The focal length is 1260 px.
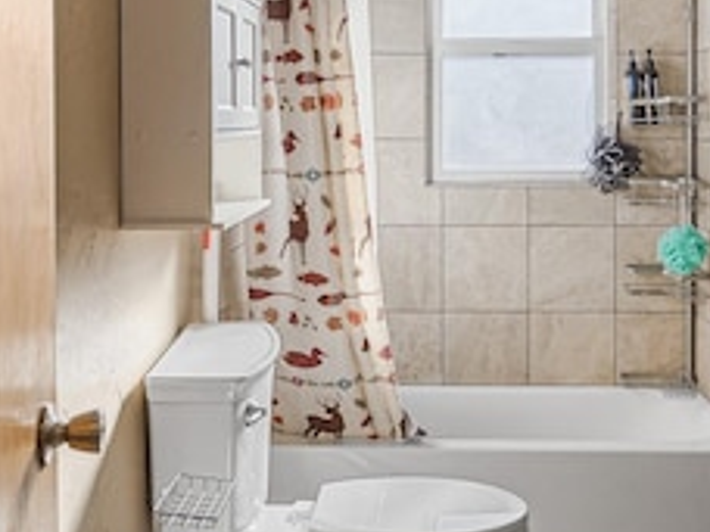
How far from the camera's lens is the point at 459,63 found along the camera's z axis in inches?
176

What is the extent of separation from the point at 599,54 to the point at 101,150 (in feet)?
8.55

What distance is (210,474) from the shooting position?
252 centimetres

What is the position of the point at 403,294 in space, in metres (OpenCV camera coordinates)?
(0.17, 0.09, 4.50)

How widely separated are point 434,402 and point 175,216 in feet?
7.19

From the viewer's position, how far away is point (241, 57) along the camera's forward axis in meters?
2.75

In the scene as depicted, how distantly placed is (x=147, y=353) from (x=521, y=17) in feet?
7.71

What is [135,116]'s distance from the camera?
2.35 meters

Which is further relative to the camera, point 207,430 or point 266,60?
point 266,60

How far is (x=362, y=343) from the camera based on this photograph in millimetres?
3703

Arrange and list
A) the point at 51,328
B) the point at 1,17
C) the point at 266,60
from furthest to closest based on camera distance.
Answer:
the point at 266,60 > the point at 51,328 > the point at 1,17

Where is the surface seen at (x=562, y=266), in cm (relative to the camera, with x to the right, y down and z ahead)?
(73, 0, 443)

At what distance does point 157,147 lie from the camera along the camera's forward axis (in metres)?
2.35

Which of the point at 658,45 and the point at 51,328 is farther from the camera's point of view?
the point at 658,45

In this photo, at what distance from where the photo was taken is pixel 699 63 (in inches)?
168

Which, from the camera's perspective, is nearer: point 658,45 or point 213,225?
point 213,225

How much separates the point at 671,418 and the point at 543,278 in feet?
2.12

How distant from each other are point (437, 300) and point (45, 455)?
3411 millimetres

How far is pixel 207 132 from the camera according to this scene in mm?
2320

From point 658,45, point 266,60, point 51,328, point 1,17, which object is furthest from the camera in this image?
point 658,45

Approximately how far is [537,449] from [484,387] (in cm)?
81

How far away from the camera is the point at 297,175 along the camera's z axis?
11.7ft

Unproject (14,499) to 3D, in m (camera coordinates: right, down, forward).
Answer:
(-0.28, 0.19, 1.05)
